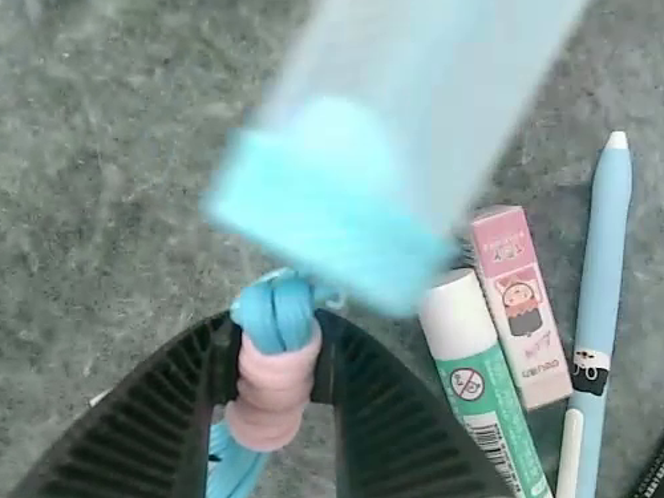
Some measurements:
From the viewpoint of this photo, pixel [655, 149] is 19.7 cm away.
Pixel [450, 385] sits 17.7 cm from the camera.
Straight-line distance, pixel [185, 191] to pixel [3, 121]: 5.4 cm.
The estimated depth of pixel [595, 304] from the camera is 18.9 cm.
